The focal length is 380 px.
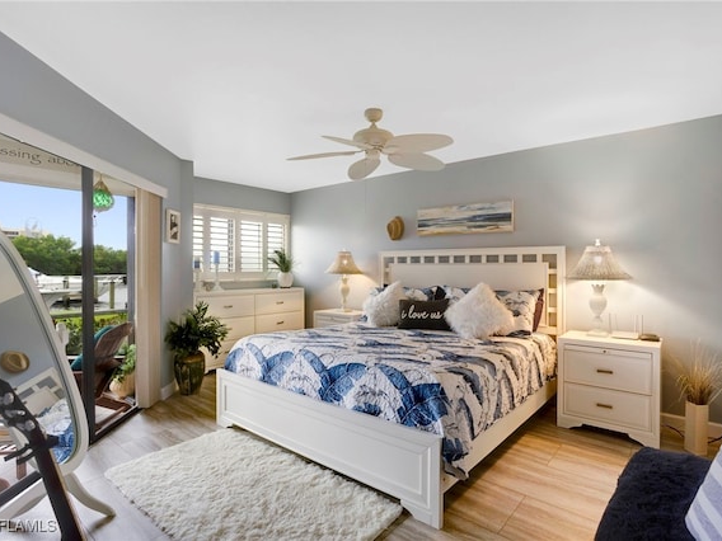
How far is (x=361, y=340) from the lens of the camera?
2.95 metres

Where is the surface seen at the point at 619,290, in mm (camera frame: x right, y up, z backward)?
(2303, -175, -3267)

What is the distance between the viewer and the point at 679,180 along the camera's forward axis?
2.97m

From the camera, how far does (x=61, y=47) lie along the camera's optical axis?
6.95 feet

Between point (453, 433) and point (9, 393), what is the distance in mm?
1968

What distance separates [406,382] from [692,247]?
2679mm

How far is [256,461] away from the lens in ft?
8.43

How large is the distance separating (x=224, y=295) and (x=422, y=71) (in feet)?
11.9

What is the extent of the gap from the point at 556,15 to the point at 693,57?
3.29 feet

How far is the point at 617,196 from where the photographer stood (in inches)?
128

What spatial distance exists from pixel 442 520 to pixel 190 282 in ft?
11.4

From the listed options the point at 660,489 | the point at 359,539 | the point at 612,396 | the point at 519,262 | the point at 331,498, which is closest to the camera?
the point at 660,489

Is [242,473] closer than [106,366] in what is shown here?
Yes

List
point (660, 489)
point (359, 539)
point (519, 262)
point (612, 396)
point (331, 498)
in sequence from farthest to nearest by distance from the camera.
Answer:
point (519, 262)
point (612, 396)
point (331, 498)
point (359, 539)
point (660, 489)

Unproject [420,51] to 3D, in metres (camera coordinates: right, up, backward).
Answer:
(0.33, 1.19, -2.04)

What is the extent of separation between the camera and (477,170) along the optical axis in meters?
4.09

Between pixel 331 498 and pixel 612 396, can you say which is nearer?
pixel 331 498

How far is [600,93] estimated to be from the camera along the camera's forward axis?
250 cm

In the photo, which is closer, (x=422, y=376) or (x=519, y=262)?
(x=422, y=376)

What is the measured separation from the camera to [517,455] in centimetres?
262

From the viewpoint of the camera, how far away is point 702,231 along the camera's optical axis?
2.89 meters

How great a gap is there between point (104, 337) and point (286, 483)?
6.21 ft

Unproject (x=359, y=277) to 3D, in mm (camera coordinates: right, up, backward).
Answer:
(-18, -96, -5212)
